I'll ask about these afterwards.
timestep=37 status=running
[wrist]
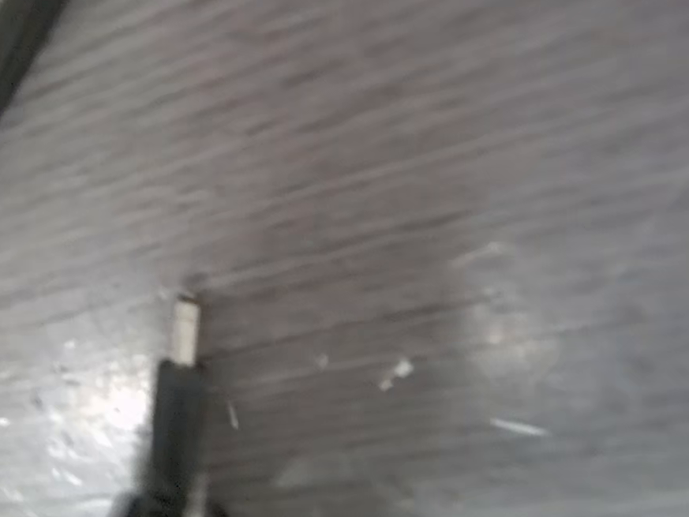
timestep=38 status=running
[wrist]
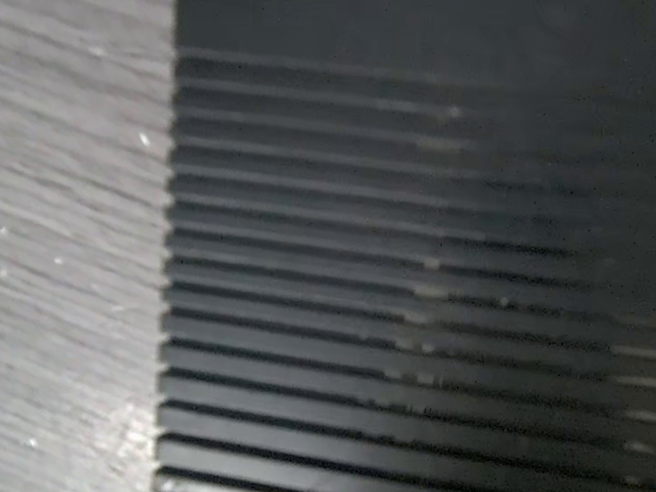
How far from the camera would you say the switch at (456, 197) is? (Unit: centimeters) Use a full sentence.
Seen from the camera, the switch at (456, 197) lies at a depth of 6.8 cm.
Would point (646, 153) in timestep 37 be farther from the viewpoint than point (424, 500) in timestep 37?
nope
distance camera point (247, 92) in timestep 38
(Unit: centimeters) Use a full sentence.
Point (247, 92) in timestep 38 sits 7.7 cm from the camera.
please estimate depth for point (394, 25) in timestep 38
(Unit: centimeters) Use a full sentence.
Point (394, 25) in timestep 38 appears at a camera distance of 7.1 cm.
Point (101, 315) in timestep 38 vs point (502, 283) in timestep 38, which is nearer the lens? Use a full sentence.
Comparing point (101, 315) in timestep 38 with point (502, 283) in timestep 38, the nearer to the camera is point (502, 283) in timestep 38.
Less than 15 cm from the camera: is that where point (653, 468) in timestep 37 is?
yep
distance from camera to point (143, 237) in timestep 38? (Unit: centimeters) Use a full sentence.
The camera is separated from point (143, 237) in timestep 38 by 11.1 cm.
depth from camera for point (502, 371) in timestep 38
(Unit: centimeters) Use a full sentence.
Point (502, 371) in timestep 38 lies at roughly 6.6 cm from the camera.
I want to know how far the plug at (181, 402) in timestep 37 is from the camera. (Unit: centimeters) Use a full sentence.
The plug at (181, 402) in timestep 37 lies at roughly 7.5 cm from the camera.
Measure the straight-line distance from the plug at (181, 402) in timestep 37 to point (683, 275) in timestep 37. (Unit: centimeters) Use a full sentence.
Measured point to point, the plug at (181, 402) in timestep 37 and point (683, 275) in timestep 37 are 6.4 cm apart.
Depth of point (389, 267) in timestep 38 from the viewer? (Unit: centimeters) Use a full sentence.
The distance from the camera to point (389, 267) in timestep 38 is 7.1 cm.
